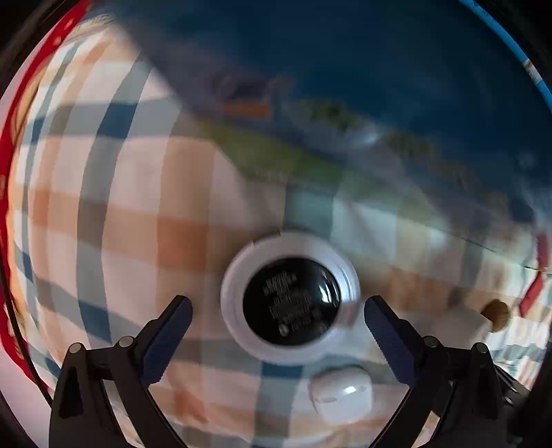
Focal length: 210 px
Measured from the camera, is the spot at (315, 259) farther than the spot at (157, 354)?
yes
Give the 3D distance separating the spot at (157, 354) and the spot at (400, 393). [centimetres]
16.9
If I'm looking through this camera, how far away is the spot at (179, 135) in centimetres?
9.7
Can you estimate how far the spot at (298, 250) is from the spot at (356, 311) in centimetres?
4.6
depth from camera for the spot at (180, 259)
[centimetres]
10.0
What's the z-distance of the spot at (400, 393) from the camera in centimetres?
10.9
How far into the scene is the spot at (298, 250), counting from the camera in centimetres?
9.8
Say the depth of the spot at (356, 311). [centimetres]
10.1
